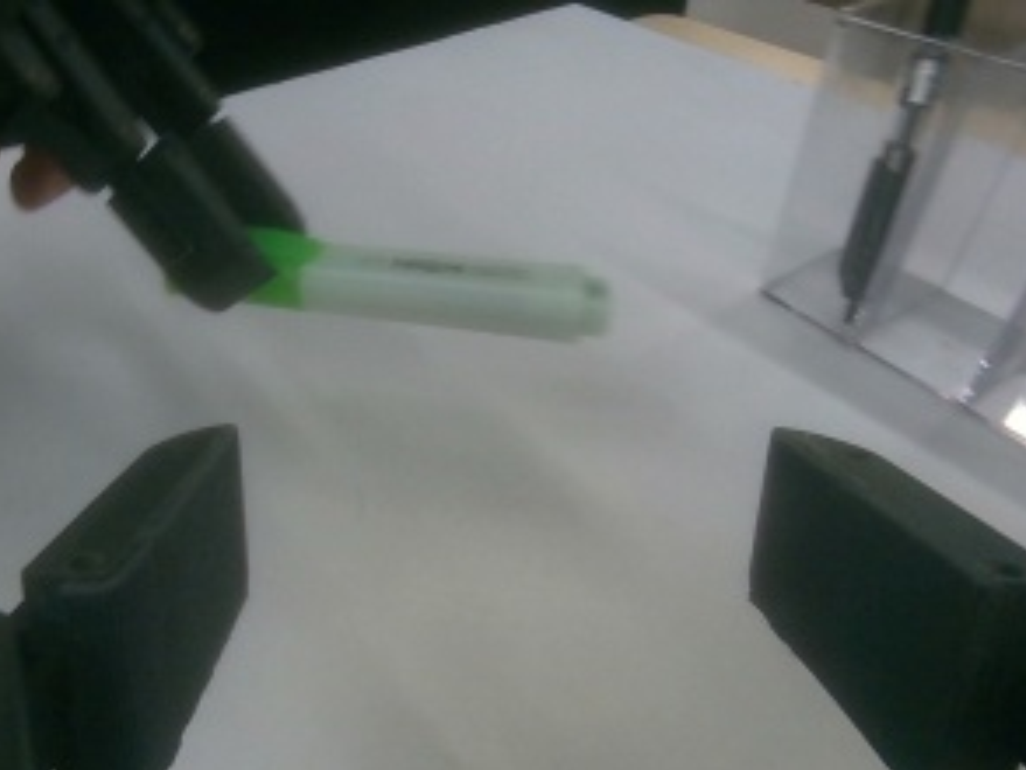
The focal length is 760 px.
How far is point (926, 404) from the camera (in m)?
0.25
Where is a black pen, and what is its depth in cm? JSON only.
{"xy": [891, 166], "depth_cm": 23.3}
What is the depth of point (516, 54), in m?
0.49
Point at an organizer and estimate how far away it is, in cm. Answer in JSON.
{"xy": [996, 281], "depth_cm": 22.1}
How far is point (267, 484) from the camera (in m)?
0.24
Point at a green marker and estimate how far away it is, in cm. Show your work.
Location: (488, 295)
Edges: (277, 269), (607, 309)
Span in pixels = √((607 - 277)² + (309 - 269)²) = 332 px
Physical span ≈ 9.0 cm
Distance from the camera = focal length × physical span / span in pixels = 760 × 9.0 / 332 = 20.6 cm
